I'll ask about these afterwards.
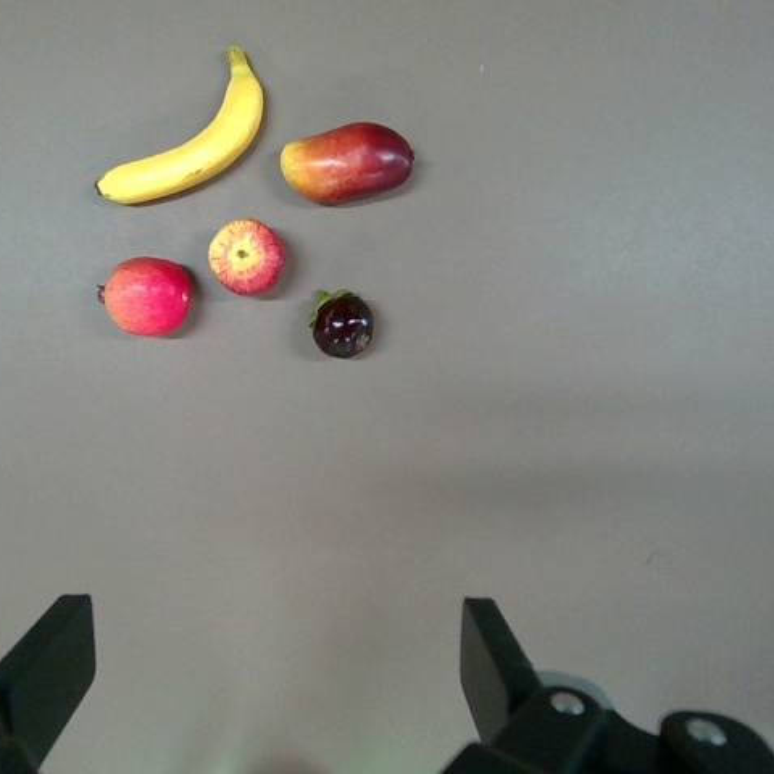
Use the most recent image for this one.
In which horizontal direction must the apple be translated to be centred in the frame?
Right
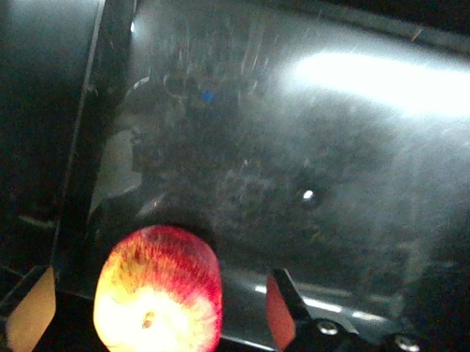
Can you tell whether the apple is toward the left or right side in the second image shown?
Left
